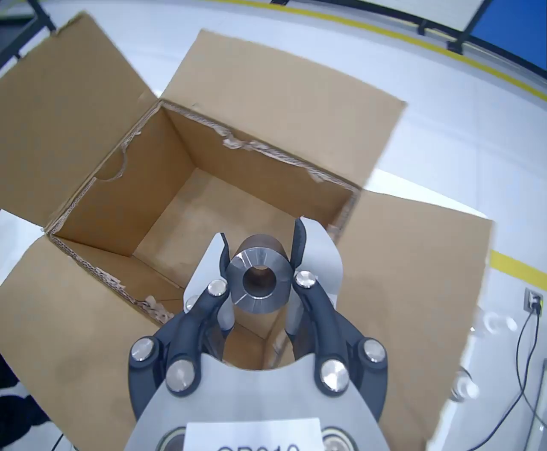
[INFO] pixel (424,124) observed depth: 123.1 centimetres
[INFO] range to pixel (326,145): 24.5 centimetres
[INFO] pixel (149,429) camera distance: 5.4 centimetres
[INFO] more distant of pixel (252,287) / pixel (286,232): Pixel (286,232)
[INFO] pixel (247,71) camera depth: 26.9 centimetres
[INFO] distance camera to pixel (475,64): 144.9 centimetres
